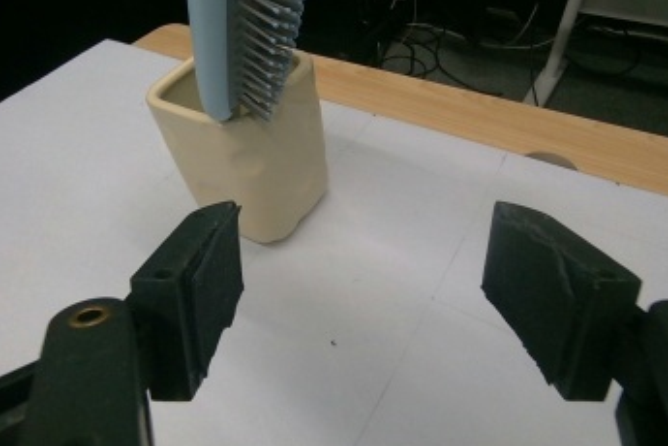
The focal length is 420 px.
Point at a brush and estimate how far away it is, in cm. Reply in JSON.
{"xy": [244, 20], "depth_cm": 17.2}
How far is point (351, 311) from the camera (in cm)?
26.0
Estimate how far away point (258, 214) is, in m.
0.27
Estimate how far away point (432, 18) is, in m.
1.73
